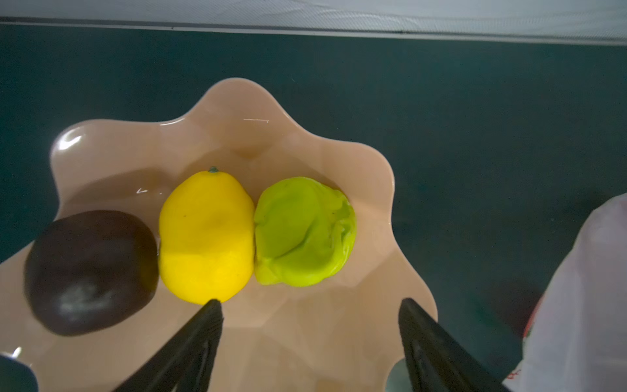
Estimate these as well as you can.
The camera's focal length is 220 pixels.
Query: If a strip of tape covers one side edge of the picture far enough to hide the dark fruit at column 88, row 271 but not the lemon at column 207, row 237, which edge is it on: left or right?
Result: left
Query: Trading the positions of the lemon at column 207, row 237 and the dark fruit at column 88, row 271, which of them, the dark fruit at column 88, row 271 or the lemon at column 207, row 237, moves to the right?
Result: the dark fruit
